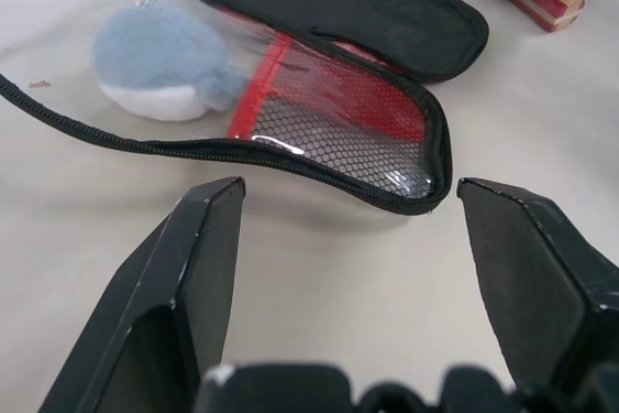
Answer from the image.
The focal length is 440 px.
Input: How wide should I open the fingers to get around the plush whale at (158, 64), in centimeters? Spell it out.
Output: eight centimetres
Input: How far into the scene is the plush whale at (158, 64), counting from the camera, in centimeters? Spell it out.
Output: twenty-two centimetres
